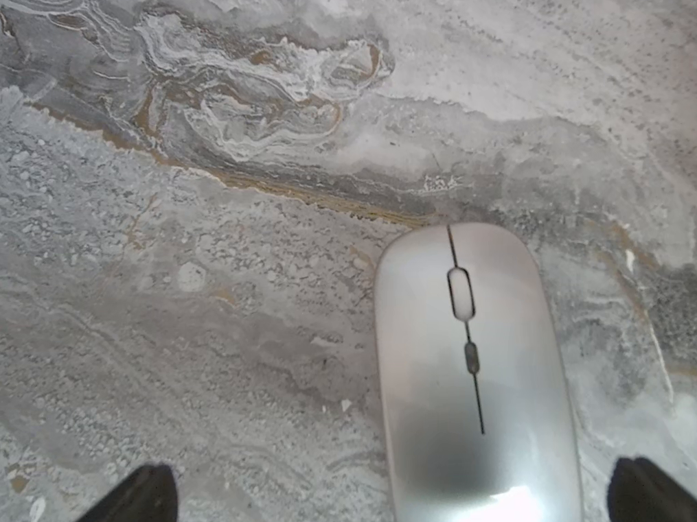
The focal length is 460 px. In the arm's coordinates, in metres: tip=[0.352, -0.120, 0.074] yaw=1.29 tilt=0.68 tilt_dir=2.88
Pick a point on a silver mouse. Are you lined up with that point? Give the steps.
Silver mouse: at (476, 407)
Going straight down, the gripper lands at: (395, 432)
Error right in the image ≈ 0.024 m
Error up in the image ≈ 0.007 m
Image right, in the arm's axes = (cos(yaw), sin(yaw)) = (cos(1.29), sin(1.29)) = (0.277, 0.961)
Image up, in the arm's axes = (-sin(yaw), cos(yaw)) = (-0.961, 0.277)
Move = error right * image right + error up * image up = 0.024 * (0.277, 0.961) + 0.007 * (-0.961, 0.277) = (0.000, 0.025) m
Target = tip + move = (0.352, -0.120) + (0.000, 0.025) = (0.352, -0.095) m
Distance to move = sqrt(0.000^2 + 0.025^2) = 0.025 m
Lined up (within 0.02 m)? 0.025 >= 0.02, so no
